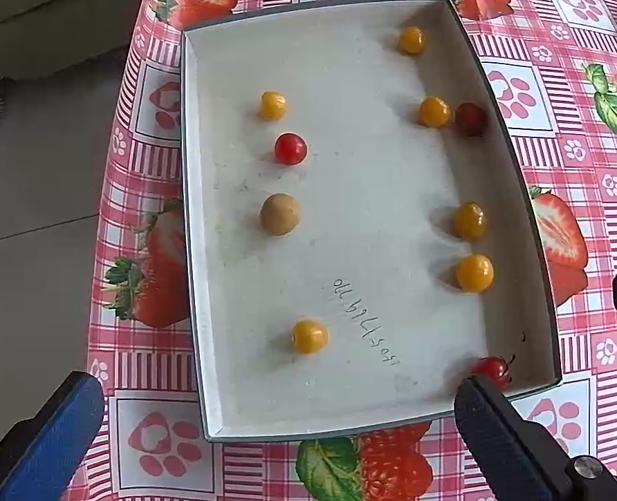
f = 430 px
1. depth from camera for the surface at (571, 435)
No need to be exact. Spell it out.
Twenty-three centimetres.
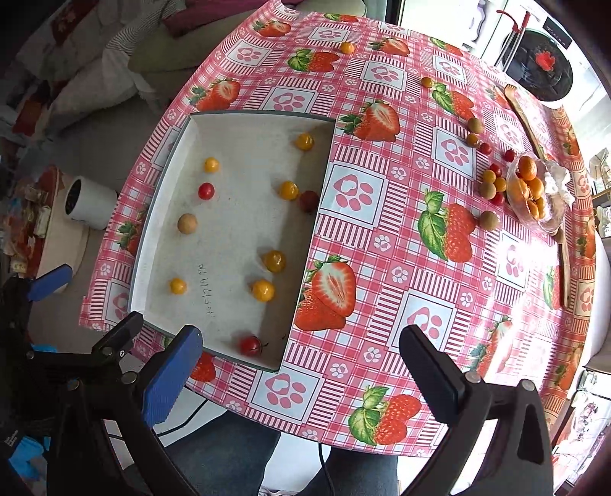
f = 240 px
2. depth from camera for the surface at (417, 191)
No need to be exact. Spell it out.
Twenty-six centimetres.
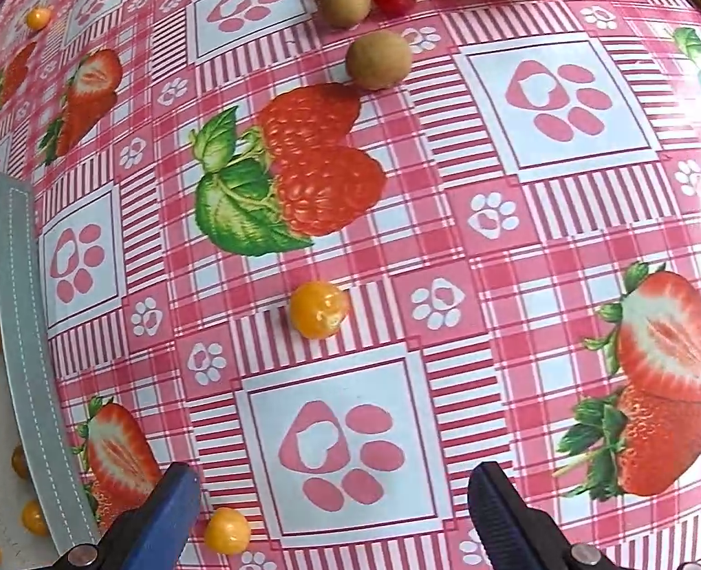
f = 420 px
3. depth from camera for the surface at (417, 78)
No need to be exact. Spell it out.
Seventeen centimetres.
